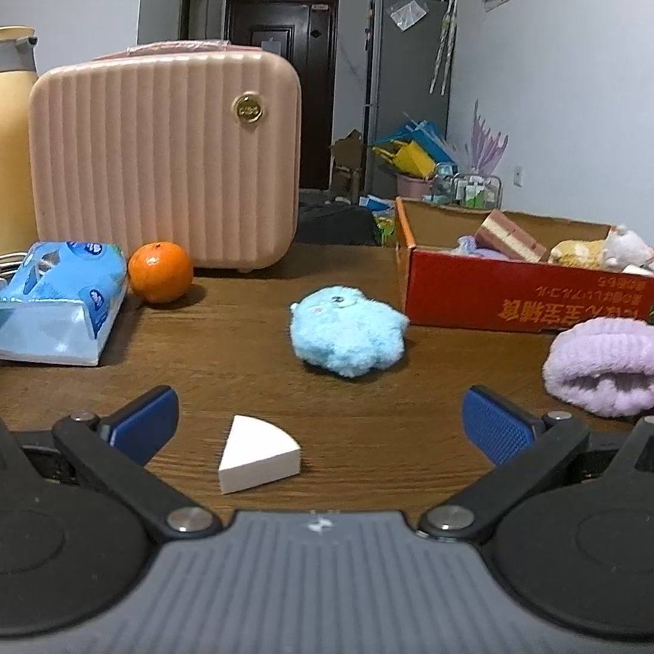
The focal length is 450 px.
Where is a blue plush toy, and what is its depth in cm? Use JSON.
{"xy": [349, 329], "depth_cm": 31.2}
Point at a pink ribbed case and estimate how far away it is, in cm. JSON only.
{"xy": [163, 162], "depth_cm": 41.8}
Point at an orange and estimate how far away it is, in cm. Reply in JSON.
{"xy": [161, 271], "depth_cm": 38.6}
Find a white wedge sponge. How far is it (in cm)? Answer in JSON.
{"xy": [254, 455], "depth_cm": 20.9}
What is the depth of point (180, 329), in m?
0.361
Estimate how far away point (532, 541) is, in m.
0.050
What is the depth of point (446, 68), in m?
2.721
